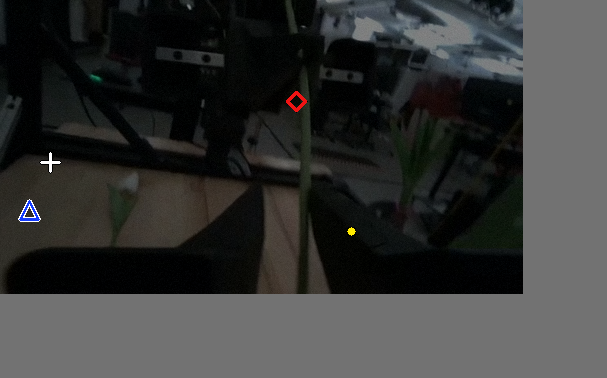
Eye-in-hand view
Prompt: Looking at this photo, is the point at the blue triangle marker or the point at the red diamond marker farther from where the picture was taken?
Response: The point at the blue triangle marker.

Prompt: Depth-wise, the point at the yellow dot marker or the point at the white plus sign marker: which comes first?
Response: The point at the yellow dot marker.

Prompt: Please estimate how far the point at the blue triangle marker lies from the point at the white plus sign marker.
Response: 145 millimetres.

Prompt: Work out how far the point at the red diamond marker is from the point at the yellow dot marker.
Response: 131 millimetres.

